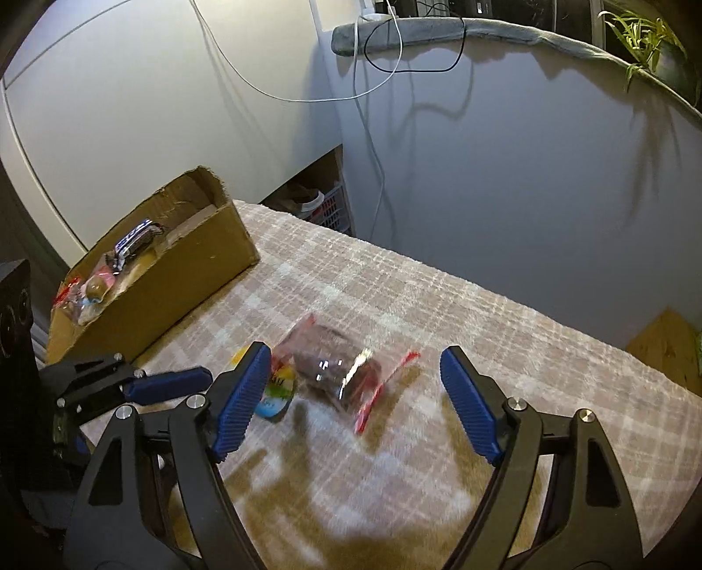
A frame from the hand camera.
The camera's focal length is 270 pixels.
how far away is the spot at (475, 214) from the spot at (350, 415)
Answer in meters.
0.568m.
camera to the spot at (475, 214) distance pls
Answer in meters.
0.575m.
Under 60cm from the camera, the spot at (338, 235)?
Yes.
